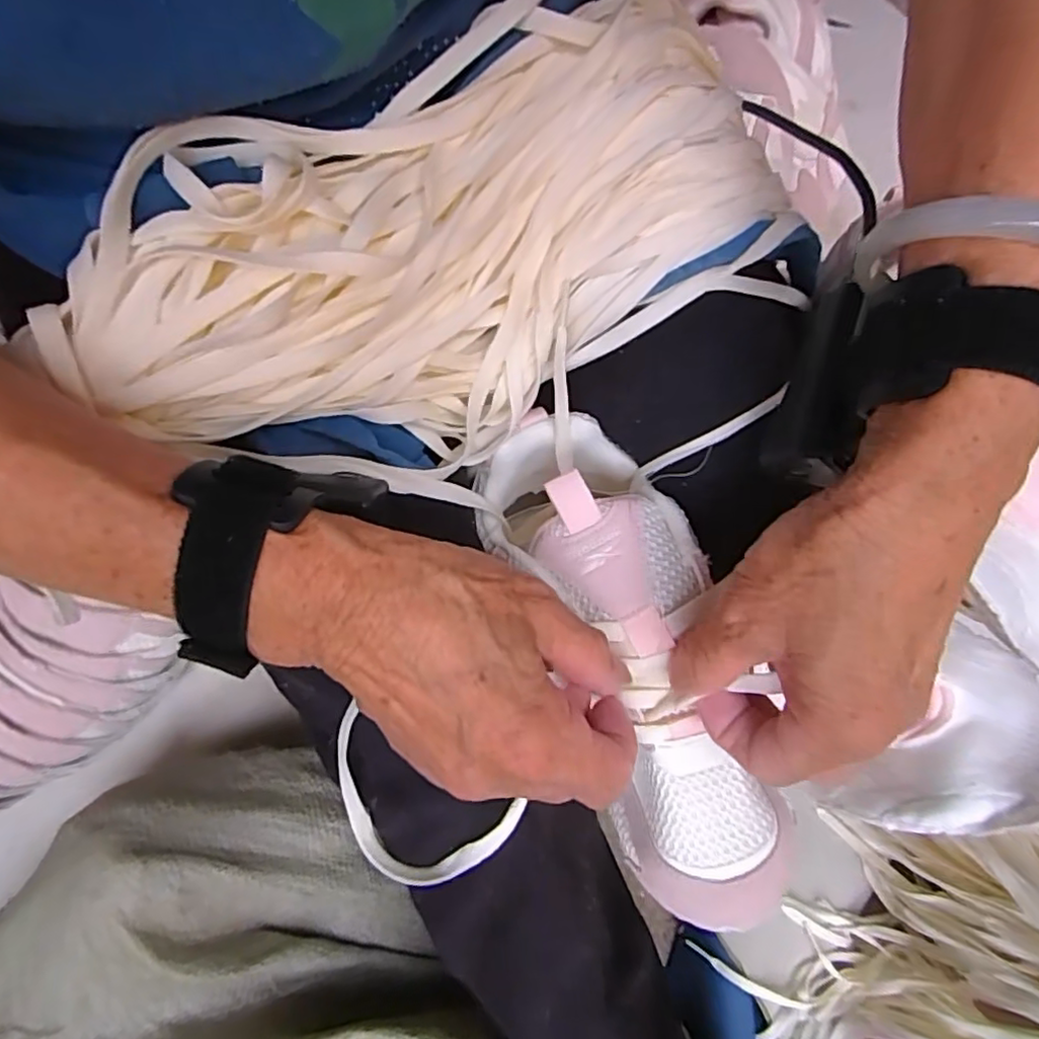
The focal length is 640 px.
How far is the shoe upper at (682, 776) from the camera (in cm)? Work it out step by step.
Endpoints: (532, 410), (754, 927)
Actual span ≈ 24.2 cm
Span in pixels = √((754 - 532)² + (927 - 410)²) = 563 px
Distance = focal length · actual span / span in pixels = 640 · 24.2 / 563 = 27.5 cm
